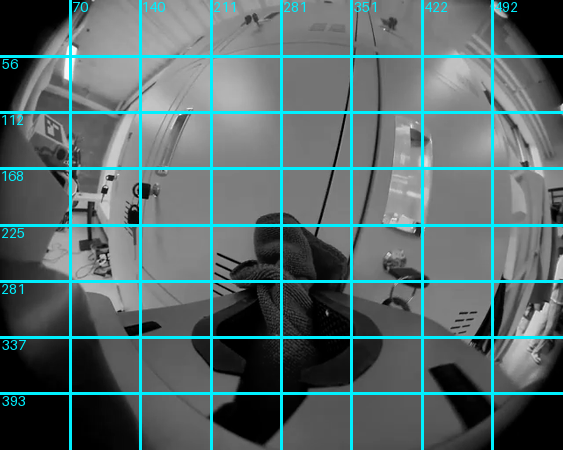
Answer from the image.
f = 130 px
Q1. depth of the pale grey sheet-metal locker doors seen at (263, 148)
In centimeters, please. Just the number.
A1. 10.3

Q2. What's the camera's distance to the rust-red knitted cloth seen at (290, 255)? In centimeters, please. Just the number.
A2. 9.2

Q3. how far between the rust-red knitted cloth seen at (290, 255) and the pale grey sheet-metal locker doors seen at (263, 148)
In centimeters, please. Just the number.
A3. 8.9

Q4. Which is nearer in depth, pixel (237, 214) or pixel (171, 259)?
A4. pixel (237, 214)

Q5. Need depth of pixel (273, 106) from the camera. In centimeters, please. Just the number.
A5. 10.2

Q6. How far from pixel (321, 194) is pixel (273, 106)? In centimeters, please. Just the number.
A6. 9.8

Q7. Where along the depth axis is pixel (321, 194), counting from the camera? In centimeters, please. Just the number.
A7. 9.2

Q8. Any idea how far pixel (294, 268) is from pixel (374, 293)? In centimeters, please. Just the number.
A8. 6.4

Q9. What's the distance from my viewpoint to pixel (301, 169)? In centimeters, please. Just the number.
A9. 9.5

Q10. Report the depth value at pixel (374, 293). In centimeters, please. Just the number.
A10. 8.1

